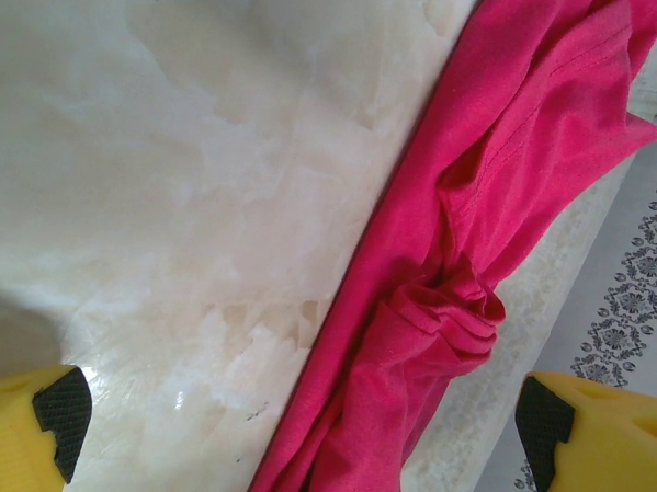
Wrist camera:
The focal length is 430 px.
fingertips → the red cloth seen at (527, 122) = 15.8 cm
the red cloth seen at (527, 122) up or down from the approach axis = up
